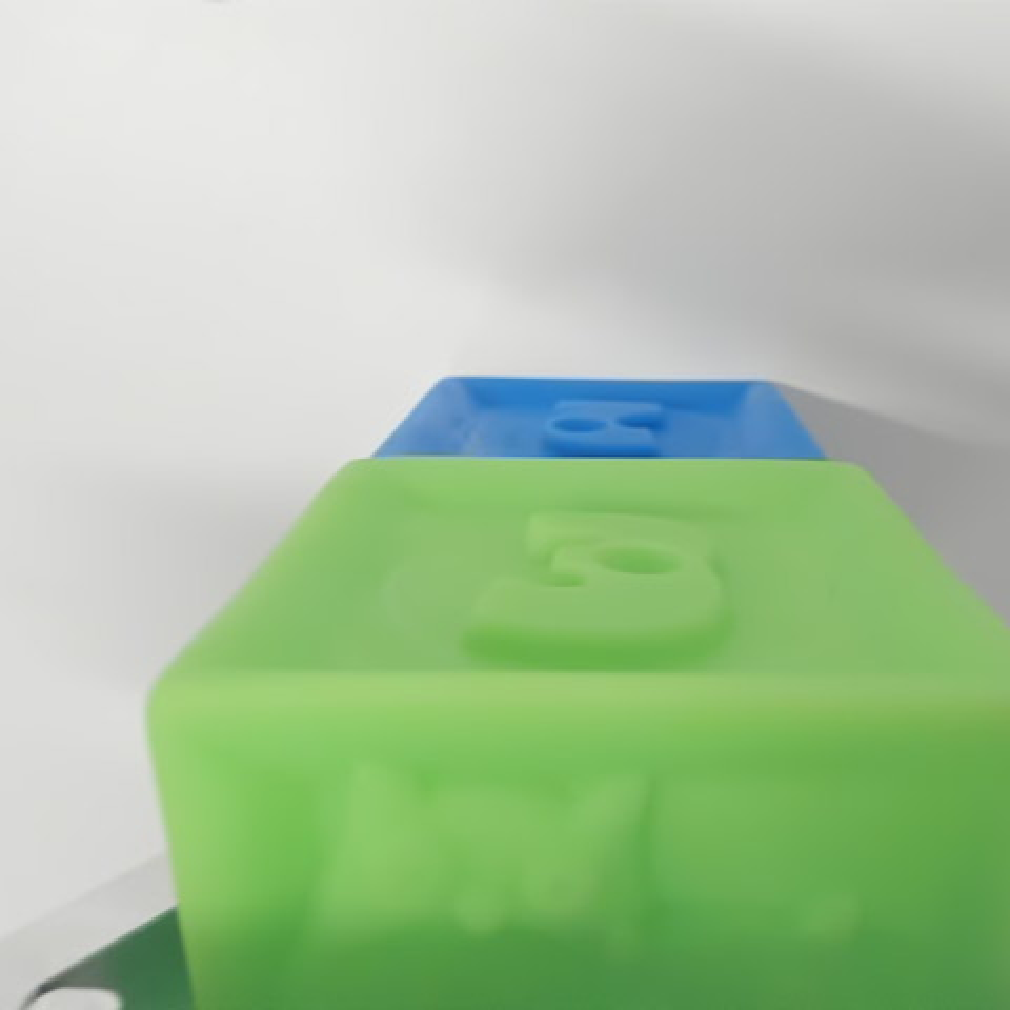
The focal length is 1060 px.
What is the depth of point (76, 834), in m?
0.191
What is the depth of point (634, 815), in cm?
7.3
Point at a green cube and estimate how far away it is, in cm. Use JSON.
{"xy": [543, 735], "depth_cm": 7.1}
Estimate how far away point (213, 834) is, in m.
0.074
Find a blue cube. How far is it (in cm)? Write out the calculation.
Pixel: (482, 415)
Endpoints: (409, 416), (798, 419)
Size in the image = sqrt((798 - 409)**2 + (419 - 416)**2) = 389 px
True size ~ 5.6 cm
Distance from the camera = focal length * true size / size in the image = 1060 * 5.6 / 389 = 15.3 cm
